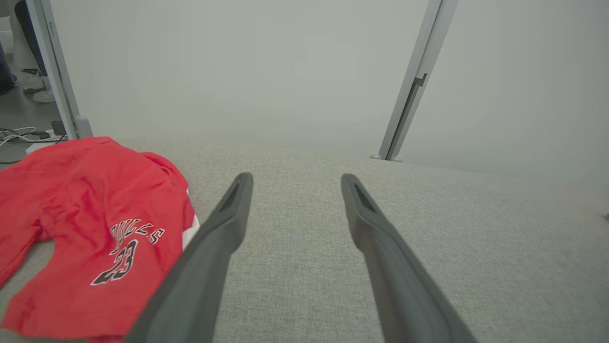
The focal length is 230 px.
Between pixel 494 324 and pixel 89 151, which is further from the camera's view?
pixel 89 151

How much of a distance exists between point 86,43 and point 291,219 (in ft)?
2.665

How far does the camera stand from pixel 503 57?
598mm

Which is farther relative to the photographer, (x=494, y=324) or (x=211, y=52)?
(x=211, y=52)

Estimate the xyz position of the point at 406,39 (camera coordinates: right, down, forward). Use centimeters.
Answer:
(26.5, -32.6, 59.1)

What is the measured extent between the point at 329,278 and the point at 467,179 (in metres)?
0.355

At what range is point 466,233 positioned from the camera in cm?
27.9

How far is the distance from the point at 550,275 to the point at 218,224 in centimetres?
35.4

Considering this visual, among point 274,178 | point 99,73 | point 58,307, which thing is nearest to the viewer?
point 58,307

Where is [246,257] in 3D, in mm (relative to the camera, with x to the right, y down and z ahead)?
(-54, 86, 217)

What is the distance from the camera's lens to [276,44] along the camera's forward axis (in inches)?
24.06

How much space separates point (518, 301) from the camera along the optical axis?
0.209 meters

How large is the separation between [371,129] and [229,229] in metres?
0.696

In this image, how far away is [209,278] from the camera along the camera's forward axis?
0.062 metres

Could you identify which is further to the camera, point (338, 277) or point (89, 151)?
point (89, 151)

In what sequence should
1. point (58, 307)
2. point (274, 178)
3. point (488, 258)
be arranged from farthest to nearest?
1. point (274, 178)
2. point (488, 258)
3. point (58, 307)

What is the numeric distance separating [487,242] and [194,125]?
0.767 meters

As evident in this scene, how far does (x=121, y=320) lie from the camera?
0.140m

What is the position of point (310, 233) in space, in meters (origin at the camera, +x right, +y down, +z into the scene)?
(0.007, 0.074, 0.250)

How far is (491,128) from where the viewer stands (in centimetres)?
69.7

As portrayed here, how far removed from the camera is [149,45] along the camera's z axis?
0.624 m

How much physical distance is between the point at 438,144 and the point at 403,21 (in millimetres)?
381

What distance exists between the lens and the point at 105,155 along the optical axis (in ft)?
0.884
